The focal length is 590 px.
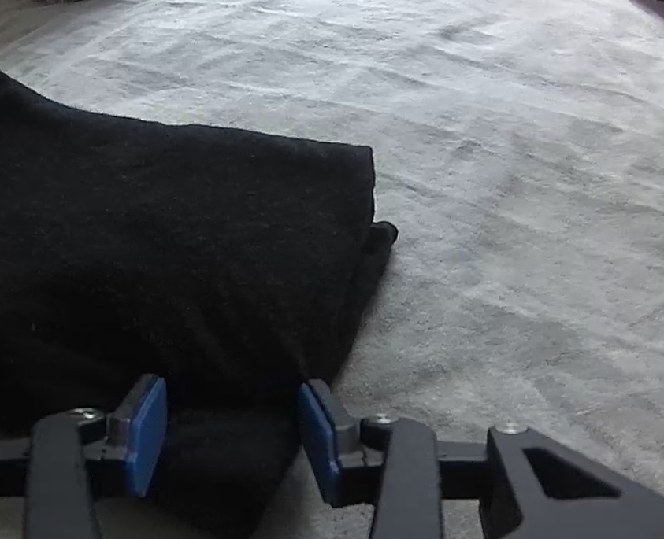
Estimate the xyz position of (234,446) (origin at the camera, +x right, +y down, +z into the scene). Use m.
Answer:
(-0.023, 0.044, 0.139)

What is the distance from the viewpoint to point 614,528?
0.062m

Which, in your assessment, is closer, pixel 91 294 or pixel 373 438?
pixel 373 438

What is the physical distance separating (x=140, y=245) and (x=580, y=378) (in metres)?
0.166

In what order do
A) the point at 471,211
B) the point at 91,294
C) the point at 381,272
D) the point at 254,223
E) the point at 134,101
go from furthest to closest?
the point at 134,101
the point at 471,211
the point at 381,272
the point at 254,223
the point at 91,294

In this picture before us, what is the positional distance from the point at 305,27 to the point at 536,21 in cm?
22.4

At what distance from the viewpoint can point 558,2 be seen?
53.3 centimetres

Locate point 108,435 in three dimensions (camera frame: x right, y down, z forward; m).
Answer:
(-0.039, 0.030, 0.096)

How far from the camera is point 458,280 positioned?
233 mm

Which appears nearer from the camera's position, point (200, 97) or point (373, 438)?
point (373, 438)

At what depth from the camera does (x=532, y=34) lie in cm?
45.0

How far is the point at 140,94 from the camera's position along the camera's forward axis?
1.049 feet

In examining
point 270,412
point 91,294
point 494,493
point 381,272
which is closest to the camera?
point 494,493

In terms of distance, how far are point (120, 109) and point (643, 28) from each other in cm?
53.3

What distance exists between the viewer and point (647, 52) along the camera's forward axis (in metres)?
0.469

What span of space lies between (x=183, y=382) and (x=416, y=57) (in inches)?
12.12

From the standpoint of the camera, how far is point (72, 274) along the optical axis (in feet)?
0.585

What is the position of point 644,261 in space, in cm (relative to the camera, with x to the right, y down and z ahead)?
(15.4, -0.3, 25.8)

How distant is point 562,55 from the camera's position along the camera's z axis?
42.3 cm

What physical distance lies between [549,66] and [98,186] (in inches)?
13.53

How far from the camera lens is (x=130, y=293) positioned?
0.578 feet

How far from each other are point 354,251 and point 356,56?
0.221 metres

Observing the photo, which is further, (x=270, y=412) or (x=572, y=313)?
(x=572, y=313)
